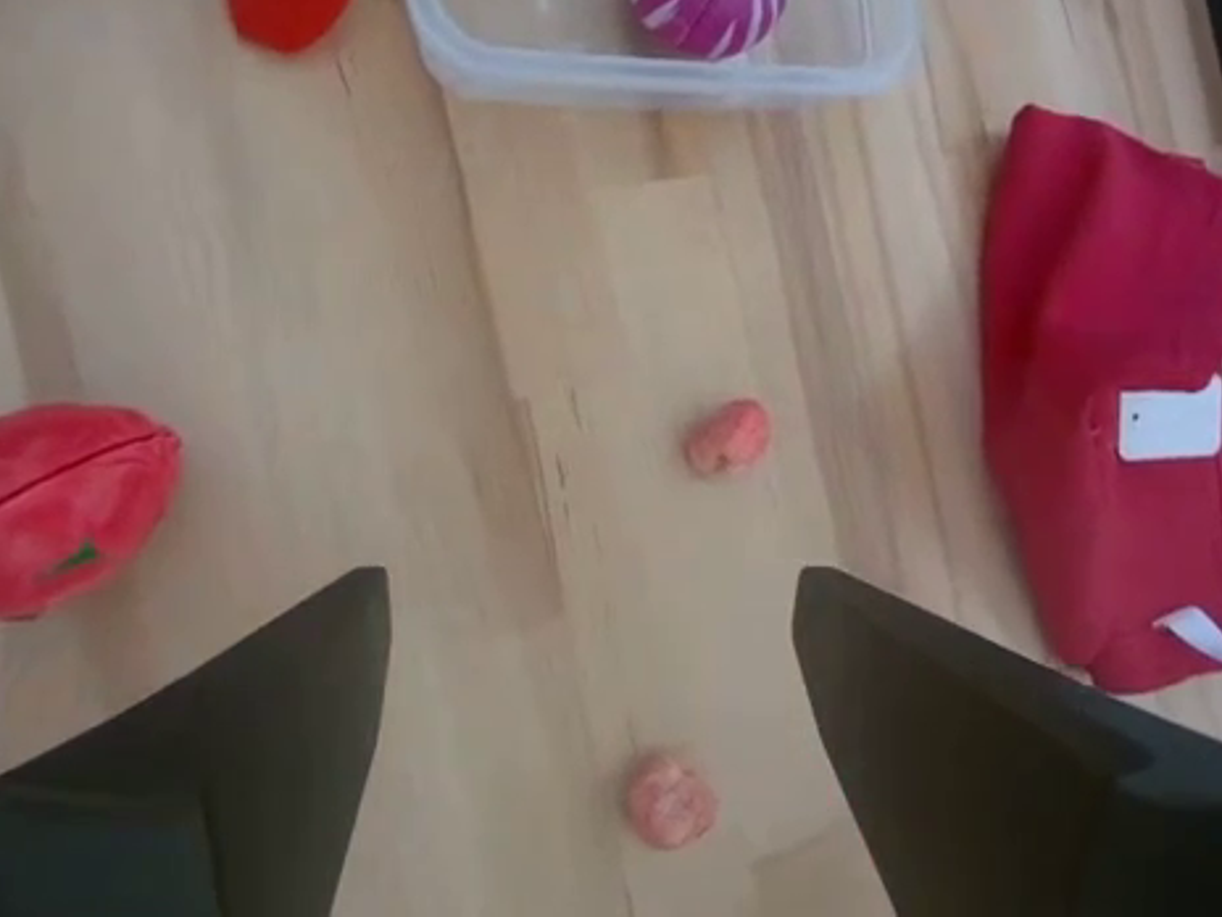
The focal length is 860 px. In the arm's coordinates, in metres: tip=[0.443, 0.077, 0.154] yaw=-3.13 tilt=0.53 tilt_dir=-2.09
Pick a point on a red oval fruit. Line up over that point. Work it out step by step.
Red oval fruit: at (17, 509)
Spot straight below the gripper: (406, 555)
Gap right in the picture ≈ -0.097 m
Gap up in the picture ≈ 0.012 m
Picture right, in the arm's axes = (cos(yaw), sin(yaw)) = (cos(-3.13), sin(-3.13)) = (-1.000, -0.012)
Picture up, in the arm's axes = (-sin(yaw), cos(yaw)) = (0.012, -1.000)
Move = gap right · picture right + gap up · picture up = -0.097 · (-1.000, -0.012) + 0.012 · (0.012, -1.000) = (0.097, -0.011) m
Goal = tip + move = (0.443, 0.077) + (0.097, -0.011) = (0.540, 0.066) m
Length of the move = √(0.097² + (-0.011)²) = 0.098 m
Lined up already (within 0.02 m)? 0.098 ≥ 0.02, so no
